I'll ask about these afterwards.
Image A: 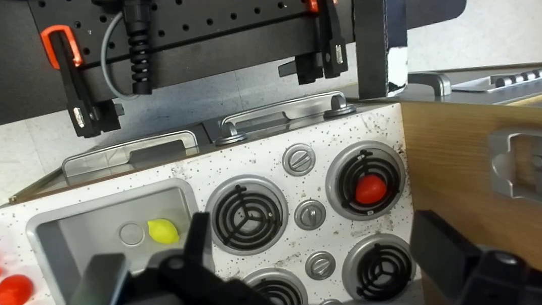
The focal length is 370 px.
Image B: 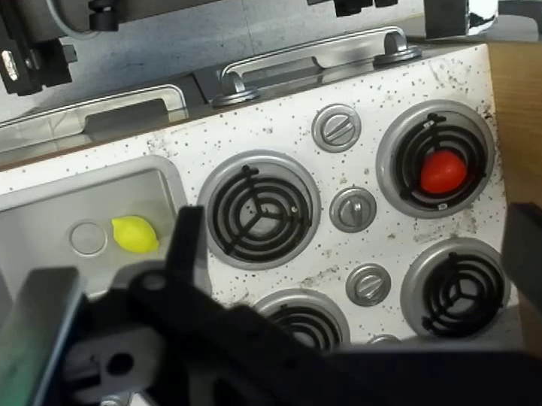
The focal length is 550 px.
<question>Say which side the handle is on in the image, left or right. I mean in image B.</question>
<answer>left</answer>
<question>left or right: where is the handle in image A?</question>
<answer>left</answer>
